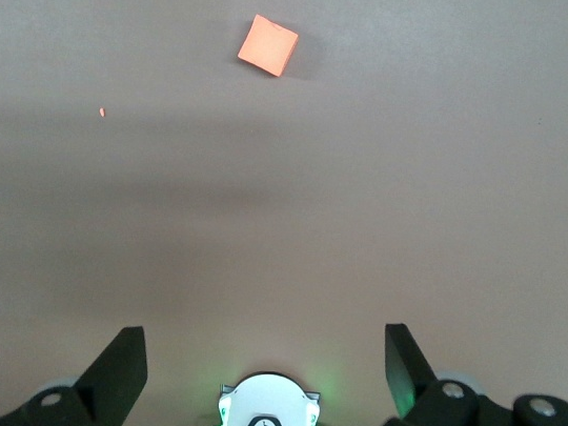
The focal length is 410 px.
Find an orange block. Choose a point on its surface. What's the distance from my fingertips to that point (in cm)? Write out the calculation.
Where the fingertips would meet: at (266, 330), depth: about 16.4 cm
Orange block: at (268, 46), depth: about 54.4 cm
Ahead = object depth - fingertip depth = 54.4 - 16.4 = 38.0 cm
Right of the fingertips: about -2.2 cm
Down from the fingertips: about -24.1 cm
Straight-line distance = sqrt(ahead^2 + right^2 + down^2) = sqrt(38.0^2 + (-2.2)^2 + (-24.1)^2) = 45.1 cm
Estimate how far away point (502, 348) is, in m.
0.719
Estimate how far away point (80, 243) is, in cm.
69.3
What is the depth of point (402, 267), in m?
0.682
